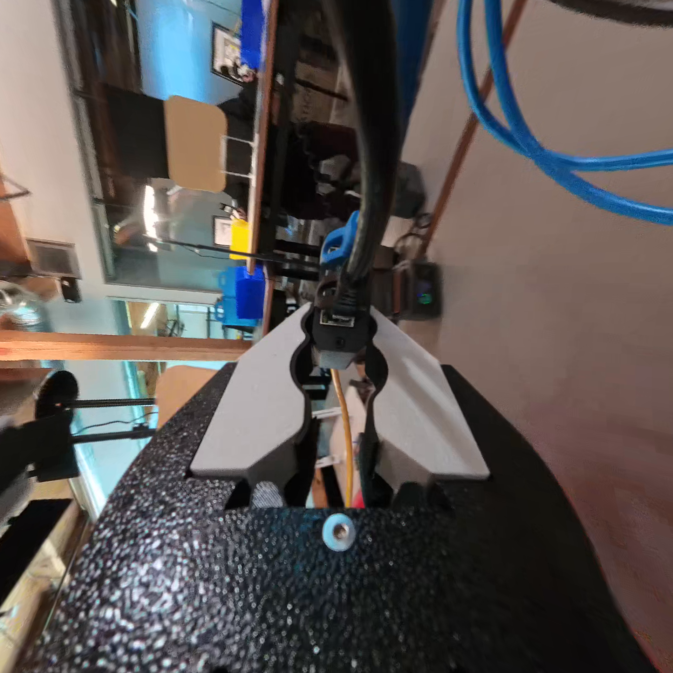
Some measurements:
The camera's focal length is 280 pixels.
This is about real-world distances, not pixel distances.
what is distance between the spot at (454, 281) and the spot at (352, 149)
A rough figure will do.
193 centimetres

what is distance between the spot at (118, 586) and the spot at (627, 164)
A rough figure will do.
15 centimetres

what is distance between the spot at (54, 203) and the spot at (109, 75)
A rough figure will do.
135 centimetres

Compute the depth of the spot at (126, 55) in camera coordinates. A rough figure will do.
257 centimetres

Is it the spot at (352, 149) or the spot at (109, 75) that's closer to the camera?
the spot at (352, 149)

Is the camera more than 9 centimetres away from the spot at (118, 586)? Yes or no?
no

How far into the scene is the spot at (54, 203), counting from the camera? A rough figure will do.
290 centimetres

